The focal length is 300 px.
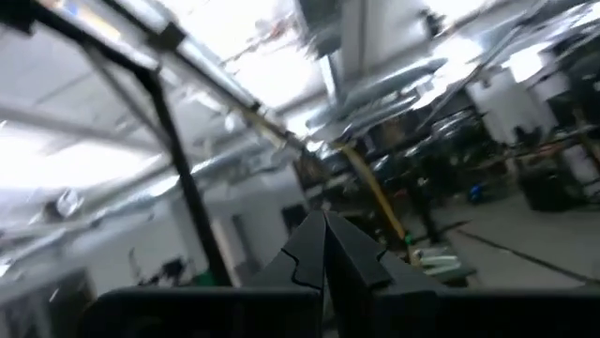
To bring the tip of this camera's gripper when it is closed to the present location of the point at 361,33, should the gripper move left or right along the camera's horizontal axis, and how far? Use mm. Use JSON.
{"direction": "right", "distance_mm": 630}

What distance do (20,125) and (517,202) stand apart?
6.322 m

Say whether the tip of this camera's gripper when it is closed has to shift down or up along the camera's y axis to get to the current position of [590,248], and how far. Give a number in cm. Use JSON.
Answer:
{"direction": "down", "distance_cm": 72.1}

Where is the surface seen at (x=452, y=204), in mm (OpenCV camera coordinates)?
(2361, 497, 4658)

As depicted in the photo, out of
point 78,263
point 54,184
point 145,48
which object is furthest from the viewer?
point 78,263

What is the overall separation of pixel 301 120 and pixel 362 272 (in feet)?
14.382

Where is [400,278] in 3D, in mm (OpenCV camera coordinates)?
(21, 22, 61)

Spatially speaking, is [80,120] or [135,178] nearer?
[80,120]

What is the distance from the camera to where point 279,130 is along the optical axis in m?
3.127

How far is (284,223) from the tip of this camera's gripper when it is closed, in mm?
4421

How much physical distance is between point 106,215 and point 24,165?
5.302 ft

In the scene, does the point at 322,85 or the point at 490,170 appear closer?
the point at 322,85

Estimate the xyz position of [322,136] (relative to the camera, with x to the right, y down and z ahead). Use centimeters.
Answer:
(36.4, -54.6, 469.8)

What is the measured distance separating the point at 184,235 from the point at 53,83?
9.075 feet

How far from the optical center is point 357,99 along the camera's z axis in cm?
430.3

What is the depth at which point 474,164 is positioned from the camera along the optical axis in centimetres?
469.5

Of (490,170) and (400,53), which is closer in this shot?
(400,53)

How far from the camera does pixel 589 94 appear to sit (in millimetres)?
3835

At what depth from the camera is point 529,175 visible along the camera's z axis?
4.444 m

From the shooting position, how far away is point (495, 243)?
3.758 metres

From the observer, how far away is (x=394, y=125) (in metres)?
4.828

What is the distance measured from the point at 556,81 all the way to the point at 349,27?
10.965 ft

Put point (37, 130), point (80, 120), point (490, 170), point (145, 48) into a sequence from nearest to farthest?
point (145, 48) → point (37, 130) → point (80, 120) → point (490, 170)

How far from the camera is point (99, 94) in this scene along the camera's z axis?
2.572 meters

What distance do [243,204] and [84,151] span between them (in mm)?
2079

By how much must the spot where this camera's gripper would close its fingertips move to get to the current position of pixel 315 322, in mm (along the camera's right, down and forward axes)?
(-9, 0, -73)

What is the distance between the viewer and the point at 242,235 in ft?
14.494
